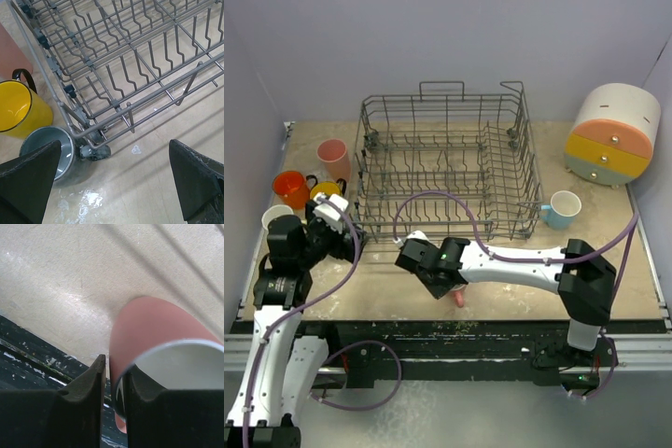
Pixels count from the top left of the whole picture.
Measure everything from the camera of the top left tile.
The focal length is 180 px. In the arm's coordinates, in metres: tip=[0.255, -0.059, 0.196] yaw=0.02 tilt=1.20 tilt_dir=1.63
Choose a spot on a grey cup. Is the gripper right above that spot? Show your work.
Grey cup: pixel (79, 169)
Spot straight below the gripper: (128, 165)
Error right in the image ~ -0.072 m
Error up in the image ~ -0.011 m
Image right, in the arm's axes = (cos(yaw), sin(yaw)) = (cos(0.02), sin(0.02)) = (1.000, 0.020)
Image up, in the arm's axes = (-sin(yaw), cos(yaw)) = (-0.020, 1.000)
Move = error right * image right + error up * image up = -0.072 * (1.000, 0.020) + (-0.011) * (-0.020, 1.000) = (-0.072, -0.012) m
New position = tip + move = (0.255, -0.059) + (-0.072, -0.012) = (0.183, -0.071) m
Distance to move = sqrt((-0.072)**2 + (-0.012)**2) = 0.073 m
Lined up (within 0.02 m)? 0.073 >= 0.02, so no
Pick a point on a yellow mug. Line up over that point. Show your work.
Yellow mug: pixel (7, 110)
Spot straight below the gripper: (128, 165)
Error right in the image ~ -0.224 m
Error up in the image ~ 0.097 m
Image right, in the arm's axes = (cos(yaw), sin(yaw)) = (cos(0.02), sin(0.02)) = (1.000, 0.020)
Image up, in the arm's axes = (-sin(yaw), cos(yaw)) = (-0.020, 1.000)
Move = error right * image right + error up * image up = -0.224 * (1.000, 0.020) + 0.097 * (-0.020, 1.000) = (-0.226, 0.093) m
New position = tip + move = (0.255, -0.059) + (-0.226, 0.093) = (0.029, 0.034) m
Distance to move = sqrt((-0.226)**2 + 0.093**2) = 0.244 m
Lined up already (within 0.02 m)? 0.244 >= 0.02, so no
